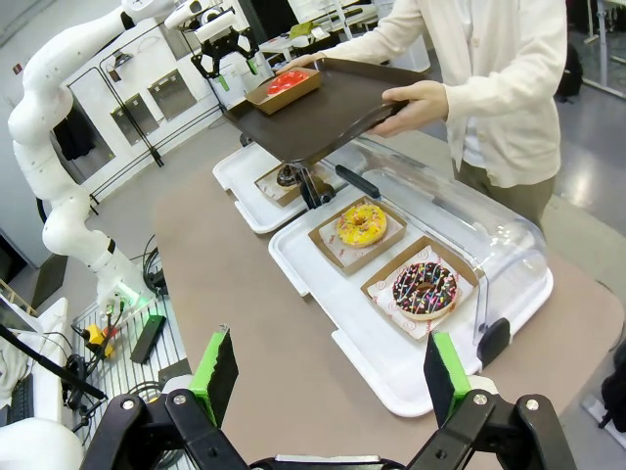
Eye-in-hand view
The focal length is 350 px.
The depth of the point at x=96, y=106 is 10.8 feet.
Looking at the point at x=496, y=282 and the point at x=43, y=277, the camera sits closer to the point at x=496, y=282.
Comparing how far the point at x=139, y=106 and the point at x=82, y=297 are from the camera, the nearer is the point at x=82, y=297.
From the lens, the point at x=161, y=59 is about 11.1 feet away.
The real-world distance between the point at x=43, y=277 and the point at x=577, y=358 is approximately 14.2 feet.
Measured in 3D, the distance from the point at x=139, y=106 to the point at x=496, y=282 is 13.9 feet.
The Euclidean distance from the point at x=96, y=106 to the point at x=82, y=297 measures 7.3 feet.
